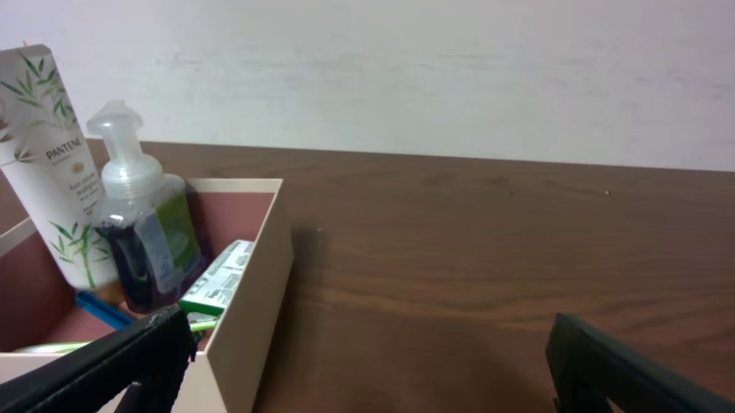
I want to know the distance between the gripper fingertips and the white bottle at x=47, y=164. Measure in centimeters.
~28.3 centimeters
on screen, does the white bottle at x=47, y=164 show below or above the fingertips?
above
